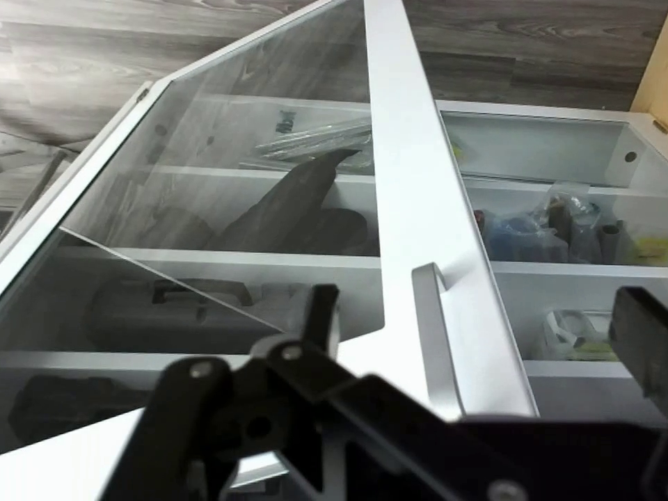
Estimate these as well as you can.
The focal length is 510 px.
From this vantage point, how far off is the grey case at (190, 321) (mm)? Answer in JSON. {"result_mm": 766}
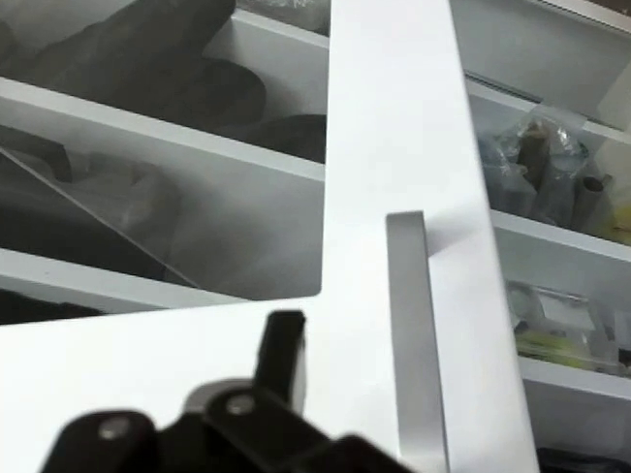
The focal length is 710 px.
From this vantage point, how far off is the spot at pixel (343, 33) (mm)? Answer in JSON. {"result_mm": 363}
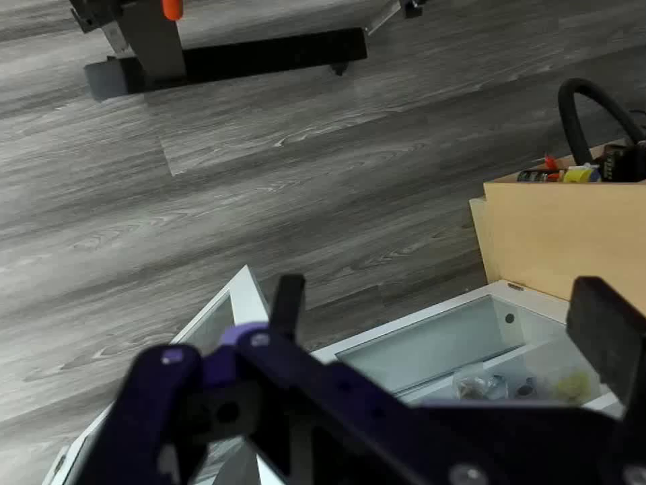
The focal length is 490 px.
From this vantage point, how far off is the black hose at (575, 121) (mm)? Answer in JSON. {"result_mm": 1289}
